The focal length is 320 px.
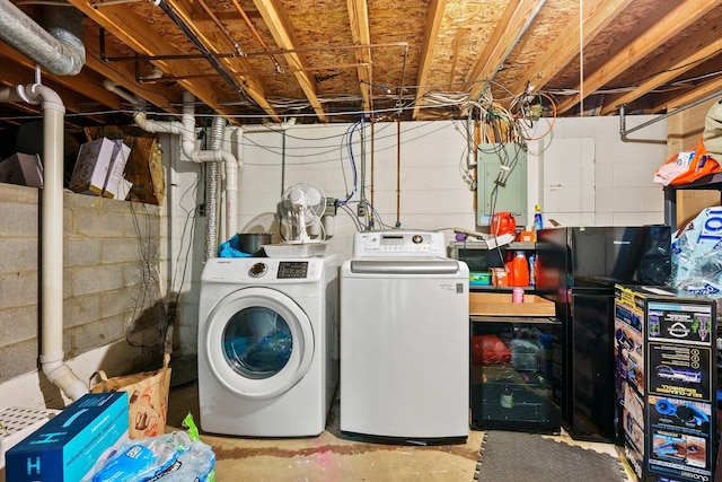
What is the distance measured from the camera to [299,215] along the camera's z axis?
2.16 m

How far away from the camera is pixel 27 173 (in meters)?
2.02

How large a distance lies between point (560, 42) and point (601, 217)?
1.47 meters

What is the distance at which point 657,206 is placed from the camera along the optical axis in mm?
2617

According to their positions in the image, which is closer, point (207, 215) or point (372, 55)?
point (372, 55)

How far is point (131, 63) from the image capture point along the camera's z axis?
86.3 inches

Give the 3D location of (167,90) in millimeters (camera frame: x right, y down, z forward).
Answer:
(-1558, -1208, 2596)

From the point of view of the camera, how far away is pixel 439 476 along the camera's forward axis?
5.19 feet

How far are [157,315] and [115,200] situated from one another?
1028 millimetres

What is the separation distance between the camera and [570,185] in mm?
2631

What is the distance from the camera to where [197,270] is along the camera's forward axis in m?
2.89

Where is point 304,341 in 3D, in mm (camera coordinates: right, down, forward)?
(-308, 543, 1742)

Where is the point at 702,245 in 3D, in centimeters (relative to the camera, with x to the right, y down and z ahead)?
(193, 3, 182)

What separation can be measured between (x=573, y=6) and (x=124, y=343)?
11.8ft

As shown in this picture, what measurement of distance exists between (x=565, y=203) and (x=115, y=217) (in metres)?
3.52

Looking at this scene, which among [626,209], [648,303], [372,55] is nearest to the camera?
[648,303]

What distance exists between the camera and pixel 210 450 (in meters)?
1.42

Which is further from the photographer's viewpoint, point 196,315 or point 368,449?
point 196,315

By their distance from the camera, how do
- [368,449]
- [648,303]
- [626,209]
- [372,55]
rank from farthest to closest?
[626,209], [372,55], [368,449], [648,303]

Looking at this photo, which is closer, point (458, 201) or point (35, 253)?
point (35, 253)

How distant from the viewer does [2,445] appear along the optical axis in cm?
118

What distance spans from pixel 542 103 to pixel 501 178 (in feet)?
2.53

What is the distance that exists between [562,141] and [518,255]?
1053 mm
